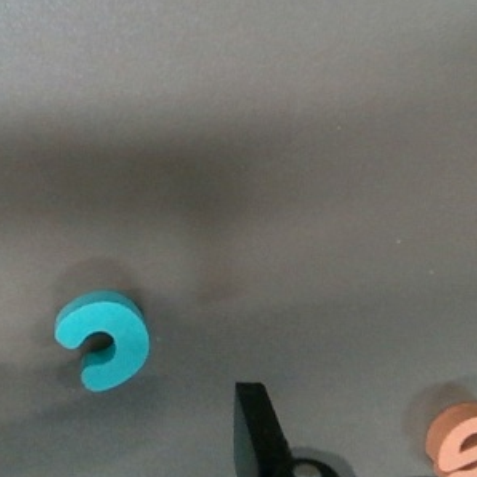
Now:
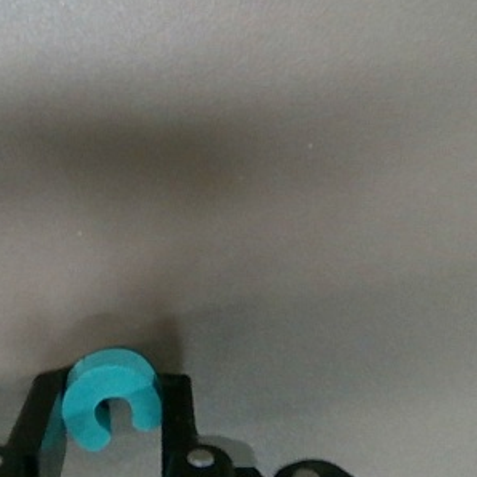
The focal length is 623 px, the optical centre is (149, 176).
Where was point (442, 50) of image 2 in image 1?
out of view
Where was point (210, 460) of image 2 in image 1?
on the gripper
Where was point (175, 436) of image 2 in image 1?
on the gripper
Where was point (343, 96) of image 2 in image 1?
out of view
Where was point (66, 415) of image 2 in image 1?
moved
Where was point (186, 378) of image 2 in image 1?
on the gripper
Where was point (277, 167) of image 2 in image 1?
out of view
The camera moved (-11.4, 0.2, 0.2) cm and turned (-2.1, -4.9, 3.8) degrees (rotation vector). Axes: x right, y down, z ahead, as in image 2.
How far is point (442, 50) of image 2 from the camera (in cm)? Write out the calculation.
Same point in image 1: out of view, so can't triangulate
Depth ≈ 14.7 cm
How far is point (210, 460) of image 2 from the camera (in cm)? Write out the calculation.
Same point in image 1: it moves with the camera, so can't triangulate
Depth ≈ 11.6 cm
